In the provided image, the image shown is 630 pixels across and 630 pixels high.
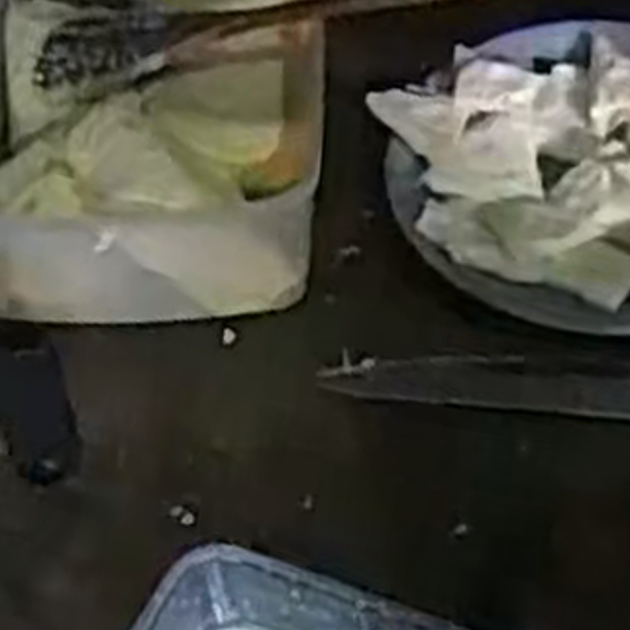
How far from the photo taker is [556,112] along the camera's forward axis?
2.627ft

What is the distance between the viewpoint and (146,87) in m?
0.77

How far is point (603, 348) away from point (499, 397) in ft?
0.18

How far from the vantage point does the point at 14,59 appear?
31.91 inches

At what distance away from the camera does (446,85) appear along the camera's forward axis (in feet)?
2.65

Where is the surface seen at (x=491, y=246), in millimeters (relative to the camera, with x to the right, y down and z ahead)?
(86, -33, 723)

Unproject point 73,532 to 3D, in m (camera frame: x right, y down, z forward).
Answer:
(-0.111, 0.100, 0.677)

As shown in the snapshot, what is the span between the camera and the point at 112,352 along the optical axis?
72.9 centimetres

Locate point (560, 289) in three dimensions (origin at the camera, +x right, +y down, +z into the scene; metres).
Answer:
(0.118, -0.012, 0.712)

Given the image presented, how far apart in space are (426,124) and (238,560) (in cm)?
28.2

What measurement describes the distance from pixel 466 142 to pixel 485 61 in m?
0.06

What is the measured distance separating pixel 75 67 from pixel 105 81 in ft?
0.06

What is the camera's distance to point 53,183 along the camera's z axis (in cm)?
71.7

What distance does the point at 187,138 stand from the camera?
0.77 m

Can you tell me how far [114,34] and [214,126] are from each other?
73 mm

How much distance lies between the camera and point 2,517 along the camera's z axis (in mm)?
675

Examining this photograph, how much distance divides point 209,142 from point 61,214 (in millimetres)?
99

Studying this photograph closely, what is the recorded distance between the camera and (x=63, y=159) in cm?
72.6
